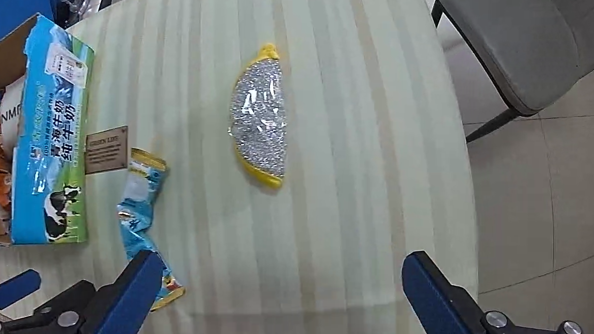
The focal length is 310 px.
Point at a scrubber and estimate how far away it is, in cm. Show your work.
Position in the image: (261, 118)
Opposite edges: (230, 115), (285, 117)
Apparent size = √((285 - 230)² + (117 - 115)²) = 55 px
Real size ≈ 4.7 cm
Distance = focal length · real size / apparent size = 310 · 4.7 / 55 = 26.5 cm
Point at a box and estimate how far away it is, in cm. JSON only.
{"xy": [54, 148], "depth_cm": 26.1}
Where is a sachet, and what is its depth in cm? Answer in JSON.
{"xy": [144, 198], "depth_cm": 28.1}
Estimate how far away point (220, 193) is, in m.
0.285
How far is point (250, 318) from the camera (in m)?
0.265
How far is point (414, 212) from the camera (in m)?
0.252
